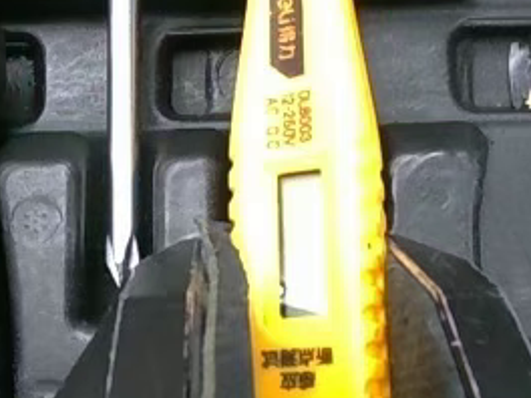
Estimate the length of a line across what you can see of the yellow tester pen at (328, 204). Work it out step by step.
Physical size ≈ 1.9 cm
Opposite edges: (231, 210), (382, 201)
Size in pixels = sqrt((382 - 231)^2 + (210 - 201)^2) = 151 px
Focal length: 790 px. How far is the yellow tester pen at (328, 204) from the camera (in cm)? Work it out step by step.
Distance from the camera = focal length * physical size / size in pixels = 790 * 1.9 / 151 = 9.9 cm
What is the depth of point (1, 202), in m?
0.11
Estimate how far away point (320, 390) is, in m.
0.09
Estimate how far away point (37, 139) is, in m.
0.11
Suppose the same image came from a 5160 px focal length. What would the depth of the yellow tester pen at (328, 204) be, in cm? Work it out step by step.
Distance from the camera = focal length * physical size / size in pixels = 5160 * 1.9 / 151 = 64.9 cm
